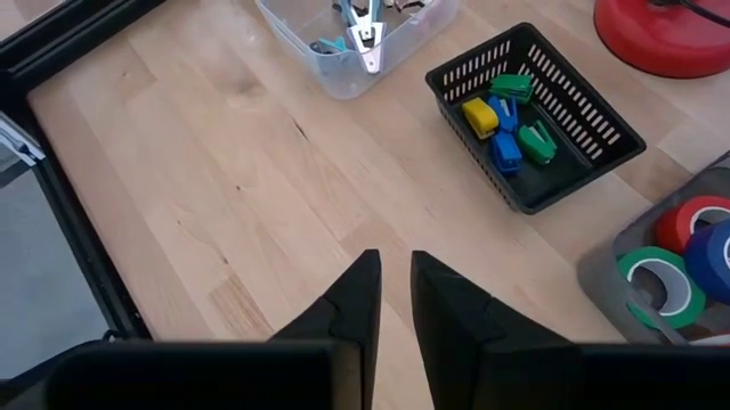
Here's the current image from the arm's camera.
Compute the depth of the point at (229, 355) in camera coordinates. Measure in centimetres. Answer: Approximately 3.4 cm.
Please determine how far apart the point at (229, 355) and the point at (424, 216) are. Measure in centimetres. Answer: Approximately 32.0 cm.
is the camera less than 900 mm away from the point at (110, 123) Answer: yes
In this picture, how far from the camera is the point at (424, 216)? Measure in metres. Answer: Close to 0.346 m.
